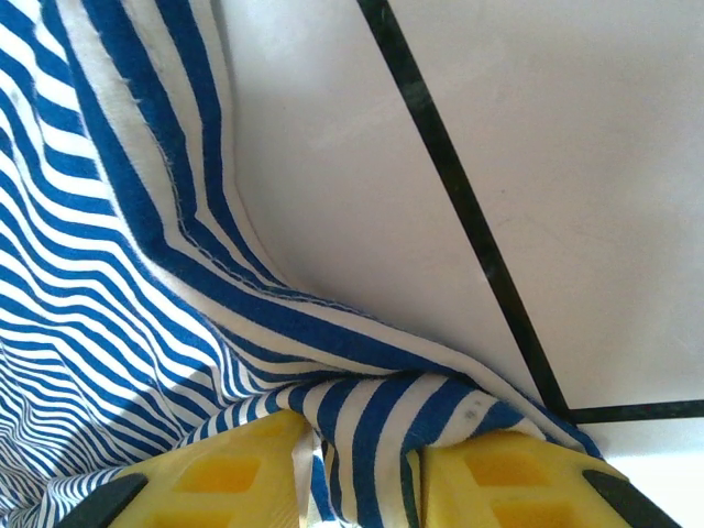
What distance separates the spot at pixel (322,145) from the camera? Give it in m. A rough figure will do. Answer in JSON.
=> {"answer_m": 0.07}
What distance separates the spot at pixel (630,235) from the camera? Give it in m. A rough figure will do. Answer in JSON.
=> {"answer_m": 0.06}
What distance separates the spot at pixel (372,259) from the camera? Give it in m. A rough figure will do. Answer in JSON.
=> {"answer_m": 0.08}
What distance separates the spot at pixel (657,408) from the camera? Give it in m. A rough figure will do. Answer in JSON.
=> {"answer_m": 0.07}
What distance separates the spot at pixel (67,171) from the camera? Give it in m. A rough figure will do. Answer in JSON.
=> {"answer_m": 0.10}
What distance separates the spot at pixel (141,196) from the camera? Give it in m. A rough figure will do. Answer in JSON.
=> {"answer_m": 0.08}
